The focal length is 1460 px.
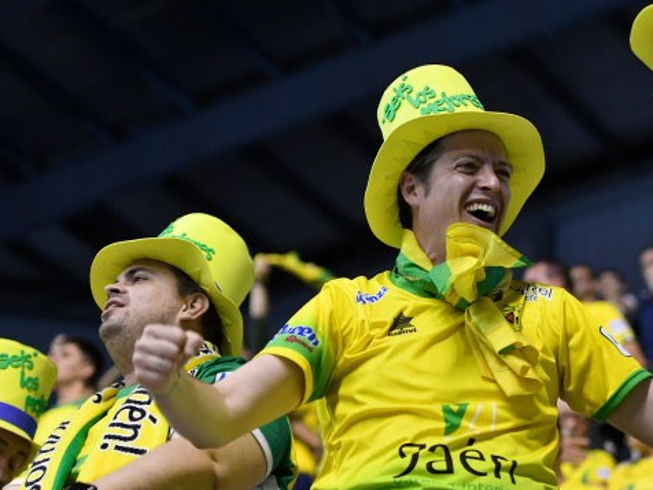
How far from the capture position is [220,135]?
12797mm

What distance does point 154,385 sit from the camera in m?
2.49

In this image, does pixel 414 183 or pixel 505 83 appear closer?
pixel 414 183

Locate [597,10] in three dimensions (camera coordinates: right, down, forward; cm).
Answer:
(209, -181, 1120)

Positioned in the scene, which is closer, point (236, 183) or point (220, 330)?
point (220, 330)

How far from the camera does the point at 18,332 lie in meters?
15.2

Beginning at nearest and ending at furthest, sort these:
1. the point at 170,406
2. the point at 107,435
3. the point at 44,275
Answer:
the point at 170,406 → the point at 107,435 → the point at 44,275

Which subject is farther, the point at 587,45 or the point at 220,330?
the point at 587,45

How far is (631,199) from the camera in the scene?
45.6ft

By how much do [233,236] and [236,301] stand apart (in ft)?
0.74

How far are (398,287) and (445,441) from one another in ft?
1.40

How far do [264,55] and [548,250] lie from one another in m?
3.62

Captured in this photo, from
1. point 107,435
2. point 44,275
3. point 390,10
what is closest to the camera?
point 107,435

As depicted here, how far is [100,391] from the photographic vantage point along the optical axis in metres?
3.64

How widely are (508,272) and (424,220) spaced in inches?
10.5

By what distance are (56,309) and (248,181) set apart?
2766 millimetres

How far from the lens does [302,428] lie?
24.5 ft

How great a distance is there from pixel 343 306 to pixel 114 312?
2.69 ft

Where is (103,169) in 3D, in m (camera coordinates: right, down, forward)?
(-2.00, -0.68, 13.24)

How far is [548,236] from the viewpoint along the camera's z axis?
46.8 ft

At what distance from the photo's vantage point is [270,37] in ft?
40.1

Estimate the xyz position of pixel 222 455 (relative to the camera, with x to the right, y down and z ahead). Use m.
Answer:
(-0.23, 0.46, 3.22)

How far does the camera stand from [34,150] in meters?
13.5
